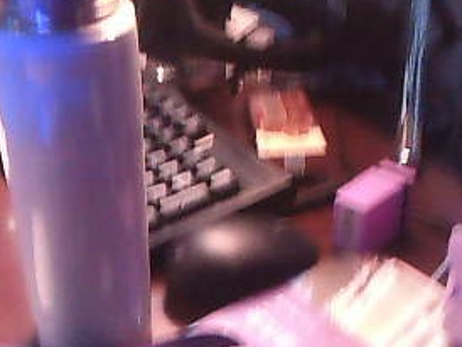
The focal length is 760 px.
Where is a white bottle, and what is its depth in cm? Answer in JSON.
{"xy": [56, 22], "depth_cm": 31.2}
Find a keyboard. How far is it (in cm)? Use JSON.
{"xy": [206, 177], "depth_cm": 51.6}
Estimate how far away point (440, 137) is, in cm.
63.6
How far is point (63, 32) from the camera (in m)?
0.313
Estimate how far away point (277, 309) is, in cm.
43.6
